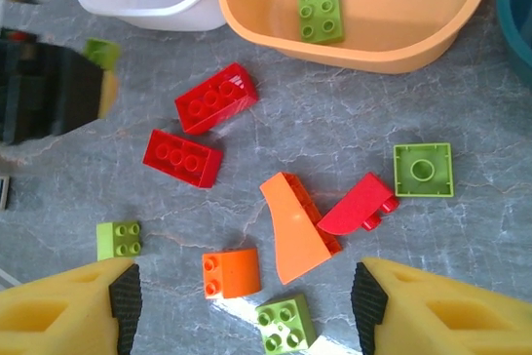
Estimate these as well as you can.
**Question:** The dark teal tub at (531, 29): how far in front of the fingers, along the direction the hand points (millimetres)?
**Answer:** 163 mm

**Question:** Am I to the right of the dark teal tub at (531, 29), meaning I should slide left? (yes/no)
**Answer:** no

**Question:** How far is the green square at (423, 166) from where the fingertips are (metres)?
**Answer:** 0.174 m

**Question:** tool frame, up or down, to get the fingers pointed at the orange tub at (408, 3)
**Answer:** up

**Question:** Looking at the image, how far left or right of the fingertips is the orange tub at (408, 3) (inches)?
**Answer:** 4.5 in right

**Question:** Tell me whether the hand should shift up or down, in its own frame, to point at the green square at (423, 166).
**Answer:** down

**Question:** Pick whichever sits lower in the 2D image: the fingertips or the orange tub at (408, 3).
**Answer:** the fingertips

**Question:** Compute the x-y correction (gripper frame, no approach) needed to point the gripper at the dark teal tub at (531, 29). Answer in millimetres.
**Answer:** 173 mm right, 28 mm up

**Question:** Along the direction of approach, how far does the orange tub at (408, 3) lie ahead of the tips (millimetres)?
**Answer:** 209 mm

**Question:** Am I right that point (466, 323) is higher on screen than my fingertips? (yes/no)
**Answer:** no

